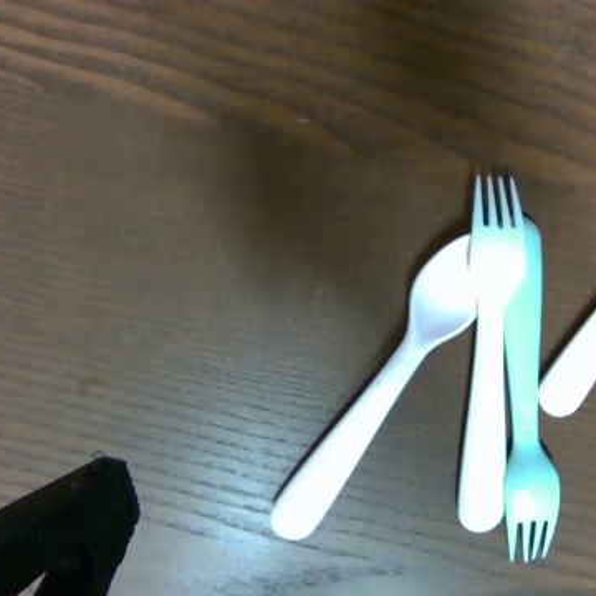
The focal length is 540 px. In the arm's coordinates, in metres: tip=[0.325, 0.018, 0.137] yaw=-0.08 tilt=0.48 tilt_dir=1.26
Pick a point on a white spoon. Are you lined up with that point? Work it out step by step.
White spoon: pixel (361, 413)
Where the gripper would land: (338, 376)
Error right in the image: about 0.010 m
Error up in the image: about -0.015 m
Image right, in the arm's axes = (cos(yaw), sin(yaw)) = (cos(-0.08), sin(-0.08)) = (0.997, -0.080)
Image up, in the arm's axes = (-sin(yaw), cos(yaw)) = (0.080, 0.997)
Move = error right * image right + error up * image up = 0.010 * (0.997, -0.080) + (-0.015) * (0.080, 0.997) = (0.009, -0.016) m
New position = tip + move = (0.325, 0.018) + (0.009, -0.016) = (0.334, 0.002) m
Length of the move = sqrt(0.009^2 + (-0.016)^2) = 0.018 m
Lined up (within 0.02 m)? 0.018 < 0.02, so yes
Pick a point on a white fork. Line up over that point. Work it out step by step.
White fork: pixel (484, 398)
Where the gripper would land: (338, 376)
Error right in the image: about 0.066 m
Error up in the image: about -0.009 m
Image right, in the arm's axes = (cos(yaw), sin(yaw)) = (cos(-0.08), sin(-0.08)) = (0.997, -0.080)
Image up, in the arm's axes = (-sin(yaw), cos(yaw)) = (0.080, 0.997)
Move = error right * image right + error up * image up = 0.066 * (0.997, -0.080) + (-0.009) * (0.080, 0.997) = (0.065, -0.014) m
New position = tip + move = (0.325, 0.018) + (0.065, -0.014) = (0.390, 0.004) m
Length of the move = sqrt(0.065^2 + (-0.014)^2) = 0.066 m
Lined up before the move (within 0.02 m)? 0.066 >= 0.02, so no
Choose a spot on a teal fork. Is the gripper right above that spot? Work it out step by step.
Teal fork: pixel (525, 365)
Where the gripper would land: (338, 376)
Error right in the image: about 0.085 m
Error up in the image: about 0.006 m
Image right, in the arm's axes = (cos(yaw), sin(yaw)) = (cos(-0.08), sin(-0.08)) = (0.997, -0.080)
Image up, in the arm's axes = (-sin(yaw), cos(yaw)) = (0.080, 0.997)
Move = error right * image right + error up * image up = 0.085 * (0.997, -0.080) + 0.006 * (0.080, 0.997) = (0.085, -0.001) m
New position = tip + move = (0.325, 0.018) + (0.085, -0.001) = (0.410, 0.017) m
Length of the move = sqrt(0.085^2 + (-0.001)^2) = 0.085 m
Lined up (within 0.02 m)? 0.085 >= 0.02, so no
